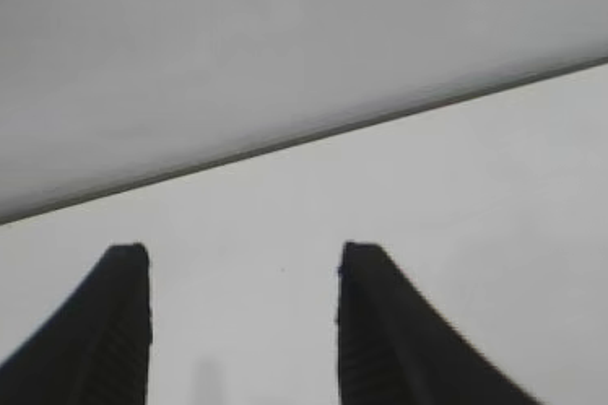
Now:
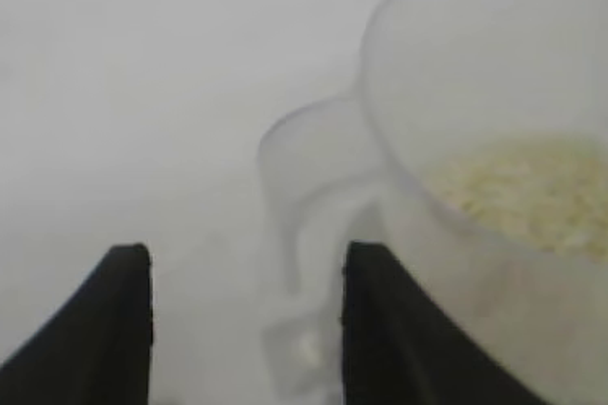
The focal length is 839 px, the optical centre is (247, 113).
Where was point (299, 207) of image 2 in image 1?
out of view
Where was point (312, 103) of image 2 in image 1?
out of view
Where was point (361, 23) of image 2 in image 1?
out of view
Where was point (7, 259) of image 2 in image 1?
out of view
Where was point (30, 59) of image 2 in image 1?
out of view
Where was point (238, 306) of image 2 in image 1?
out of view
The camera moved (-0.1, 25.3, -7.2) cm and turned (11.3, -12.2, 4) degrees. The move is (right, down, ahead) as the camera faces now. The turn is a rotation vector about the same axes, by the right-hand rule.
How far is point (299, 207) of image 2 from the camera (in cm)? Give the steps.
Match in image 1: out of view, so can't triangulate
Depth ≈ 22.2 cm
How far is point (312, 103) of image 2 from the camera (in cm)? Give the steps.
Match in image 1: out of view, so can't triangulate
Depth ≈ 24.5 cm
